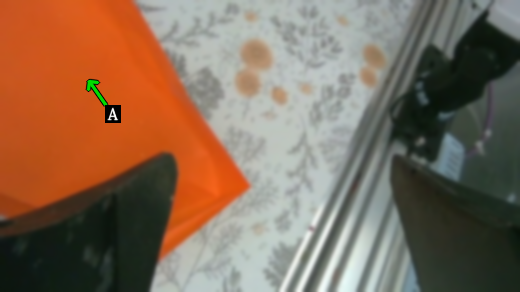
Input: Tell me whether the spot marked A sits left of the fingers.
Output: yes
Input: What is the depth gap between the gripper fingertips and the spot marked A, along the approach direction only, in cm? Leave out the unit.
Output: 10.5
